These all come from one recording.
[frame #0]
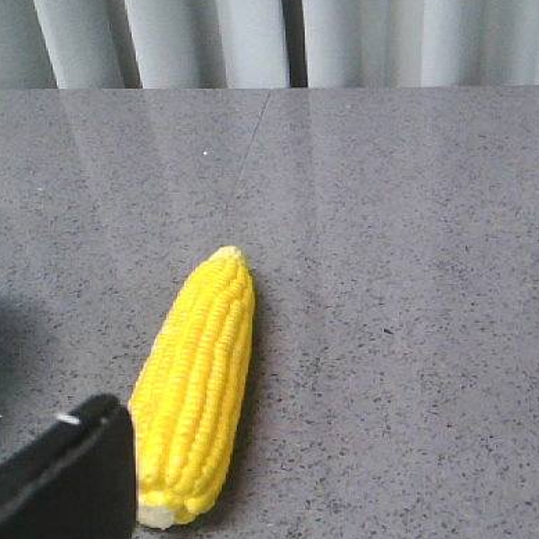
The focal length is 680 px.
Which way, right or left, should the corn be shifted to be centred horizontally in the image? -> Right.
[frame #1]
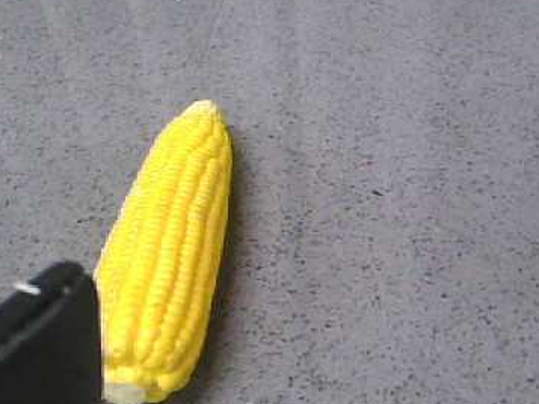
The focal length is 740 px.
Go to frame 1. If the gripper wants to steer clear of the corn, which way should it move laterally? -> Right.
